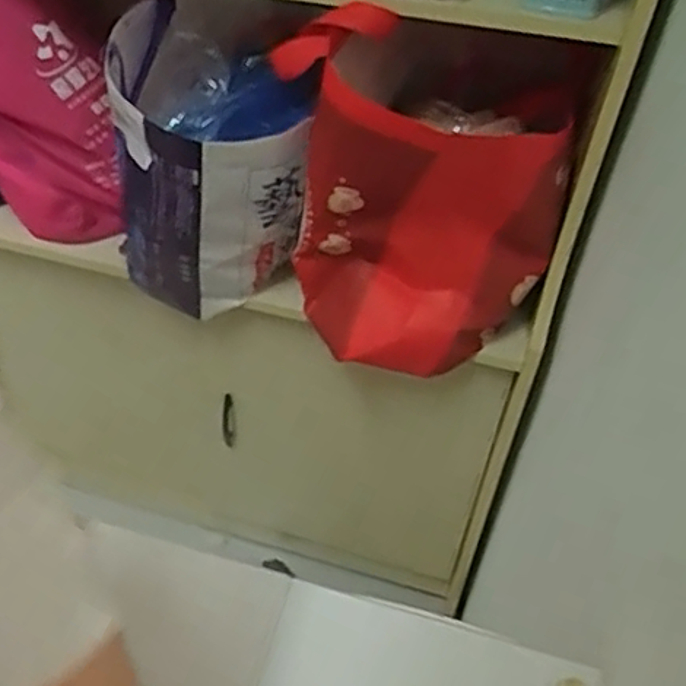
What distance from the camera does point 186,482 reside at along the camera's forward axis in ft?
4.217

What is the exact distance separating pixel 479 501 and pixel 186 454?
46.7cm

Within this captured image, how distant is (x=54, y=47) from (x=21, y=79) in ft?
0.209

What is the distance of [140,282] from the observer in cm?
102.9

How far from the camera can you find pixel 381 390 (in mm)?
1121

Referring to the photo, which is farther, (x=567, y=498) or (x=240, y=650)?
(x=567, y=498)

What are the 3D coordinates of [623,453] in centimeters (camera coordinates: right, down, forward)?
(28.6, 11.1, 86.4)

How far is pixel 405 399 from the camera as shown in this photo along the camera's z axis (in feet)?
3.657

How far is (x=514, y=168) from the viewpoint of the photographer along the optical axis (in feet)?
2.701

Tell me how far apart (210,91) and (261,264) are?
217 mm

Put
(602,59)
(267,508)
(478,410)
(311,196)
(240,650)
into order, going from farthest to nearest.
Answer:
(267,508), (478,410), (311,196), (602,59), (240,650)

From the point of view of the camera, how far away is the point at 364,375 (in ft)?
3.677

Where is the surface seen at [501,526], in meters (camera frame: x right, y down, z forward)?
(0.180, 0.208, 0.962)

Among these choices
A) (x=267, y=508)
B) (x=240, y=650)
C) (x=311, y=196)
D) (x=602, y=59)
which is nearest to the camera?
(x=240, y=650)

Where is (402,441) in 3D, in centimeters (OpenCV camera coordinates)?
(8.0, 13.5, 114.8)

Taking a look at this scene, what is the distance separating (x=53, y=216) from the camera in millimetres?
1059

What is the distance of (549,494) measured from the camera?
921 mm

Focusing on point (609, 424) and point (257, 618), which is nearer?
point (257, 618)

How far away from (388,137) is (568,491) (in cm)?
42.7

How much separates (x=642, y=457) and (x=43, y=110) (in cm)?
82.1

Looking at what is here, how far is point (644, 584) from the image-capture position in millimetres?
909

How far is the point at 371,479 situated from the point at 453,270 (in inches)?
15.37

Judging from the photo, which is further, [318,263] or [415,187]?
[318,263]
